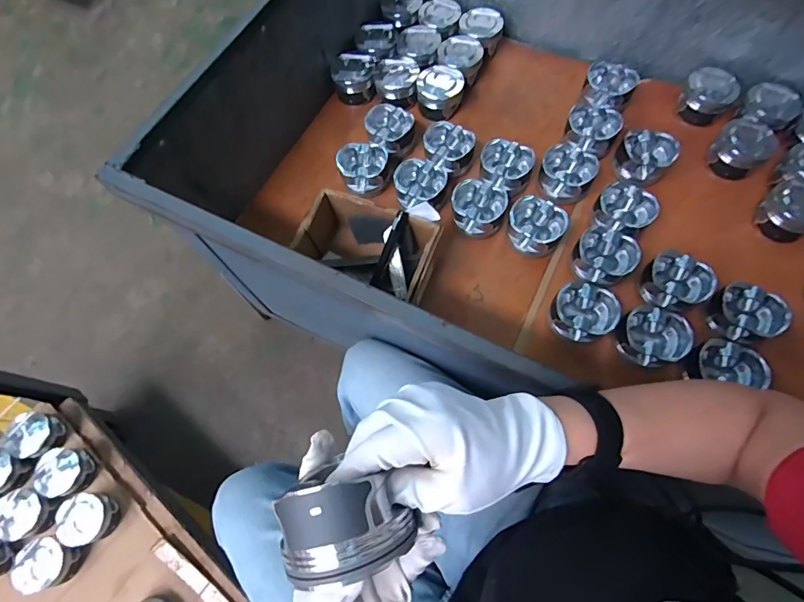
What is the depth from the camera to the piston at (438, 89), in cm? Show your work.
Opposite edges: (440, 64), (440, 120)
Real span across the line of sight ≈ 10.2 cm
Apparent span = 120 − 64 = 56 px
Focal length ≈ 420 px
Distance from the camera = focal length × real span ÷ apparent span = 420 × 10.2 ÷ 56 = 76.5 cm
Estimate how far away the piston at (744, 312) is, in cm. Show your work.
Opposite edges: (707, 313), (792, 313)
Real span across the line of sight ≈ 12.1 cm
Apparent span = 792 − 707 = 85 px
Distance from the camera = focal length × real span ÷ apparent span = 420 × 12.1 ÷ 85 = 59.8 cm
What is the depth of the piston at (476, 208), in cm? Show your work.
Opposite edges: (480, 178), (480, 238)
Real span across the line of sight ≈ 9.7 cm
Apparent span = 238 − 178 = 60 px
Distance from the camera = focal length × real span ÷ apparent span = 420 × 9.7 ÷ 60 = 67.9 cm
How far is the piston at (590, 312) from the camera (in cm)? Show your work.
Opposite edges: (549, 312), (622, 312)
Real span across the line of sight ≈ 10.5 cm
Apparent span = 622 − 549 = 73 px
Distance from the camera = focal length × real span ÷ apparent span = 420 × 10.5 ÷ 73 = 60.4 cm
